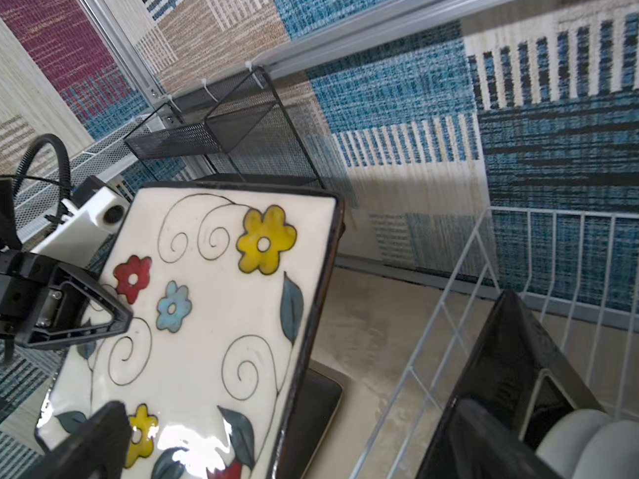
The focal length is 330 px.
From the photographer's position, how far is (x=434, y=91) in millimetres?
409

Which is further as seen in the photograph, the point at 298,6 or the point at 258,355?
the point at 298,6

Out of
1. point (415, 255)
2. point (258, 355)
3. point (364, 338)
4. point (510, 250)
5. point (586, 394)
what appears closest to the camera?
point (258, 355)

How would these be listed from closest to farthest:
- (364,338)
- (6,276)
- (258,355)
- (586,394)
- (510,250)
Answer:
(258,355), (6,276), (586,394), (510,250), (364,338)

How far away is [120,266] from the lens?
286 mm

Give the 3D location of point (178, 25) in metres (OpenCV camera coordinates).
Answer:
(-0.244, -0.344, 0.552)

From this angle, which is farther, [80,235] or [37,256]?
[80,235]

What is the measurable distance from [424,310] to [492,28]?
0.359 metres

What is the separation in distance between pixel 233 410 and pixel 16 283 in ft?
0.662

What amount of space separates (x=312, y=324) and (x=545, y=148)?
341 millimetres

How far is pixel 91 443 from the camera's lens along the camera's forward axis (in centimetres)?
7.5

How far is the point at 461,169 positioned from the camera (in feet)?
1.498

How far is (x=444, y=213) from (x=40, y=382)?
829 mm

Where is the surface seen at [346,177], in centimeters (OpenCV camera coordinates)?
(4.4, -10.2, 58.7)

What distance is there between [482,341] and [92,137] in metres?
0.773

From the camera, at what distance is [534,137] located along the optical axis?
1.262ft

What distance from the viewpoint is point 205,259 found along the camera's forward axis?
254mm

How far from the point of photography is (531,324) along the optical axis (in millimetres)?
255

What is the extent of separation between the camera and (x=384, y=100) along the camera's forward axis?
0.452 m

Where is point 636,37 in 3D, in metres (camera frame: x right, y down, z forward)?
(0.256, -0.153, 0.293)

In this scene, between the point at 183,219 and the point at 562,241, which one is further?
the point at 562,241

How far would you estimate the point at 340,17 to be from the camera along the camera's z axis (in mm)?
402

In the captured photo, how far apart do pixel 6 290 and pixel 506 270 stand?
0.585m
